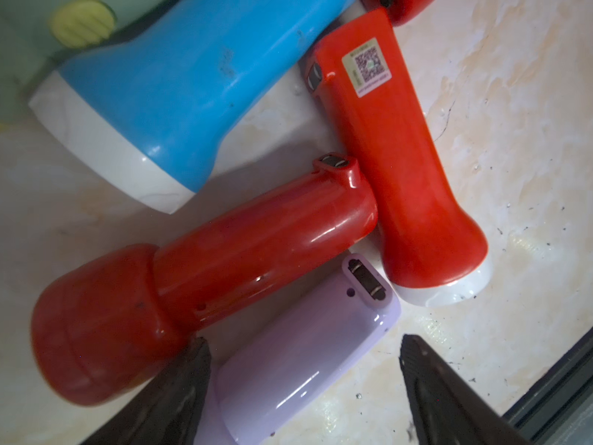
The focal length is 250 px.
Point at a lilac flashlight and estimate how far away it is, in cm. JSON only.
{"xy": [290, 369], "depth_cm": 10.1}
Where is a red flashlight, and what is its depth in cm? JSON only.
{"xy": [160, 293], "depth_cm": 8.3}
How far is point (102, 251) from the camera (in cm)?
10.7
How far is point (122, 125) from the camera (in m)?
0.06
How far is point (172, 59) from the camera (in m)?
0.07
